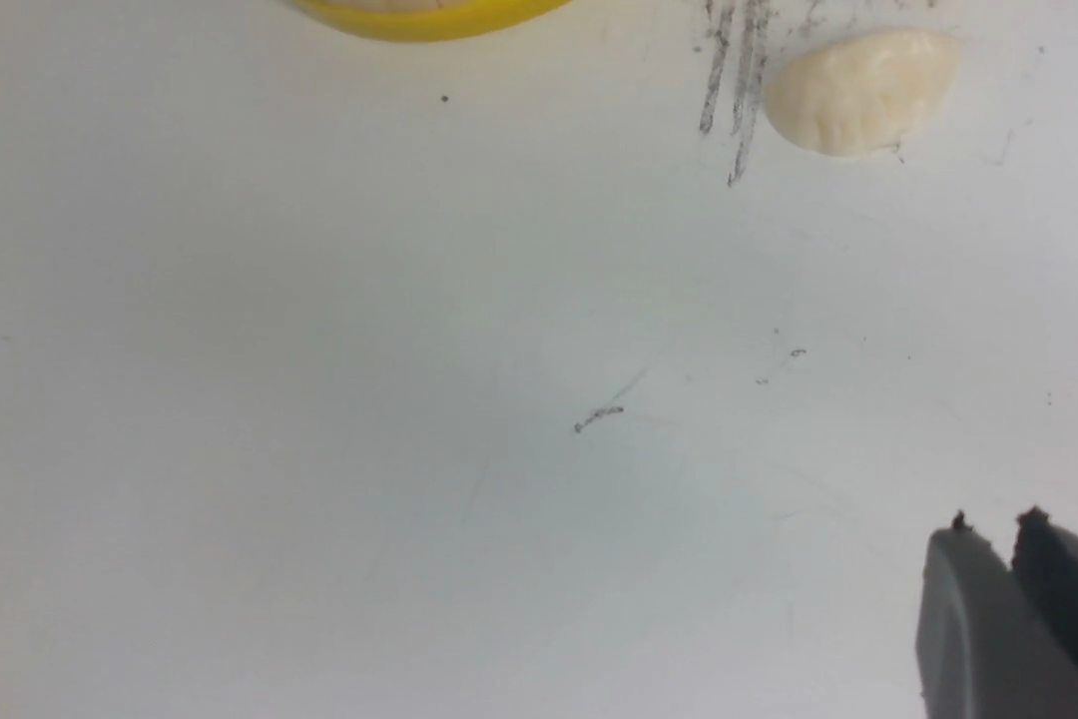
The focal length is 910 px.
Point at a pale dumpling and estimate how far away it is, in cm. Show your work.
Position in the image: (856, 91)
Edge pixels: (771, 123), (956, 66)
Apparent size = √((956 − 771)² + (123 − 66)²) = 194 px
True size ≈ 5.3 cm
Distance from the camera = focal length × true size ÷ apparent size = 910 × 5.3 ÷ 194 = 24.9 cm
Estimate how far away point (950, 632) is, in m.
0.090
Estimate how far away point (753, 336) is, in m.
0.255
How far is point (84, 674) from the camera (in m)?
0.295
